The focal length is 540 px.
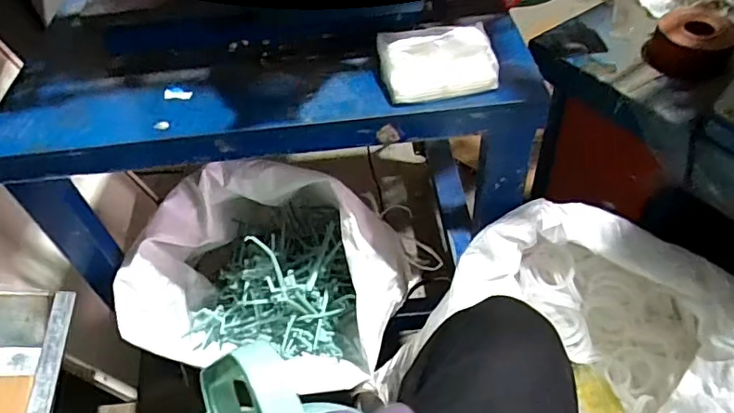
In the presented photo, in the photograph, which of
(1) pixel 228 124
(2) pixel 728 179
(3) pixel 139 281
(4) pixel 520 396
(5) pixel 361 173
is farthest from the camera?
(5) pixel 361 173

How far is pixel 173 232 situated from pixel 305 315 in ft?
0.769

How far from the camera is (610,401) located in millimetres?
644

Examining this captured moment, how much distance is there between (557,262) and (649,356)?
16.4 centimetres

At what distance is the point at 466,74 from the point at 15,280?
2.709 feet

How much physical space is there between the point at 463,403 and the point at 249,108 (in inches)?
15.15

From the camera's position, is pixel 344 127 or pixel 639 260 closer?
pixel 344 127

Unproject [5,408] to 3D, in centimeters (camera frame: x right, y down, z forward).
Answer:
(-55.4, 30.9, 81.9)

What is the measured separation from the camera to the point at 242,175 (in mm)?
767

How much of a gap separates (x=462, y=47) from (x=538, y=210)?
229 mm

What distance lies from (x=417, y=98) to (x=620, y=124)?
357 millimetres

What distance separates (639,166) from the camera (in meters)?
0.757

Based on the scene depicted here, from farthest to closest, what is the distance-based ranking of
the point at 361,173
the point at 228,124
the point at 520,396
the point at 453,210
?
the point at 361,173 > the point at 453,210 > the point at 228,124 > the point at 520,396

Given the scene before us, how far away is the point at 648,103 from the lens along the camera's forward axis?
2.295 ft

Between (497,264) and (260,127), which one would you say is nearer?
(260,127)

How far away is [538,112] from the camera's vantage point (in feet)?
2.000

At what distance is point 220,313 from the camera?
0.864m

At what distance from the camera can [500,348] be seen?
434 millimetres

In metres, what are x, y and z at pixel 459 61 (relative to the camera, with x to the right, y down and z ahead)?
(0.100, -0.157, 0.581)

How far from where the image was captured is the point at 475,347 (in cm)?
43.3

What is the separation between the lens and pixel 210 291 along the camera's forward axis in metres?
0.891

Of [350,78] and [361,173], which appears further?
[361,173]

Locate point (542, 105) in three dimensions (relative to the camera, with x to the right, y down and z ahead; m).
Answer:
(0.197, -0.114, 0.603)
